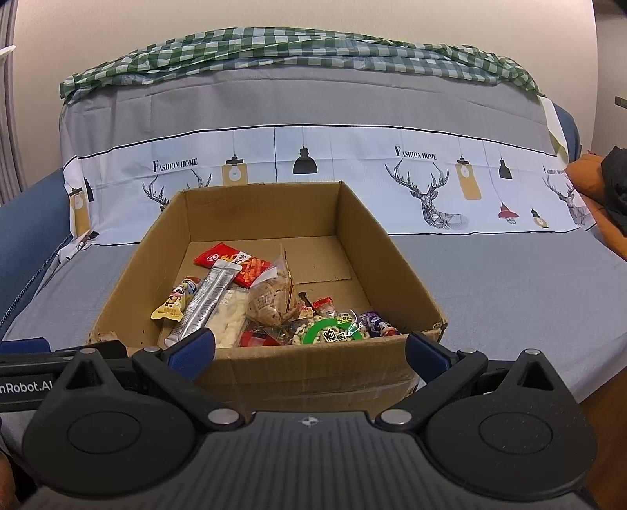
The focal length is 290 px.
1. camera to the spot at 297,132 longer than camera to the spot at 336,214?
(A) Yes
(B) No
A
2. camera to the spot at 428,228 longer than camera to the spot at 316,370?
(A) No
(B) Yes
B
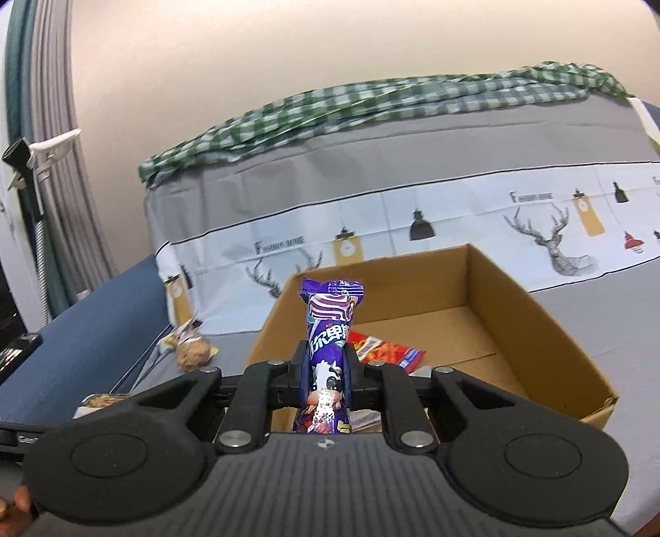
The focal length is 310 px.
3. camera to the spot at 238,162 longer than camera to the spot at 587,323?
(A) No
(B) Yes
B
4. camera to the spot at 266,85 longer than camera to the spot at 375,91?
(A) No
(B) Yes
B
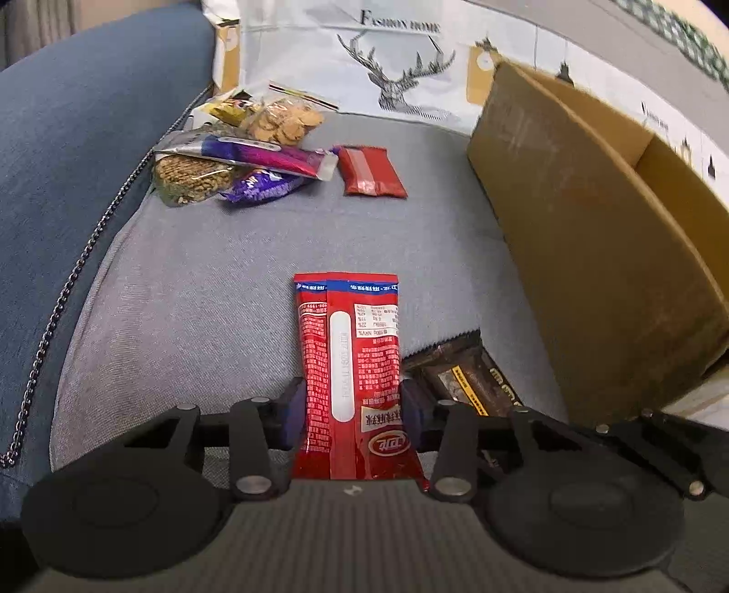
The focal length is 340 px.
5. camera to the spot at 356,311 longer than camera to the spot at 120,524?
(A) No
(B) Yes
B
6. camera to the spot at 186,41 longer than camera to the spot at 122,346?
(A) No
(B) Yes
B
